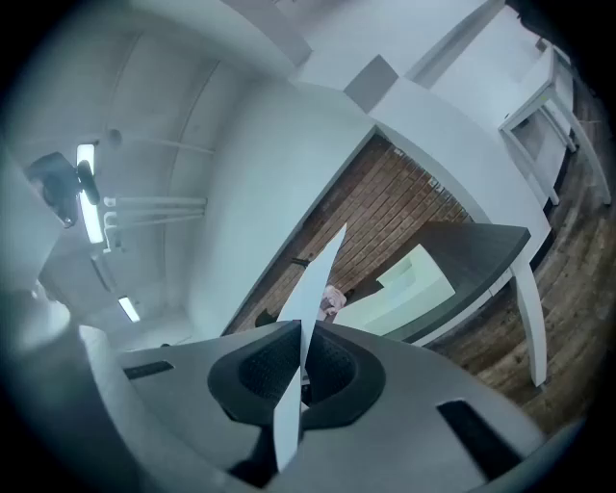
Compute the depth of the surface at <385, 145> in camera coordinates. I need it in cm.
83.1 cm
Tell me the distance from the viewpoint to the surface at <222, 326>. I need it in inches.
87.4 in
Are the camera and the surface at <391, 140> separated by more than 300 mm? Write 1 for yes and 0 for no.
1
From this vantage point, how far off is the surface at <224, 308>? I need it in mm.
1998 mm
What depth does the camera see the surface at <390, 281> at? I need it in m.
0.576 m
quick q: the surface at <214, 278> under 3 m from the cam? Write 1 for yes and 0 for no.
1
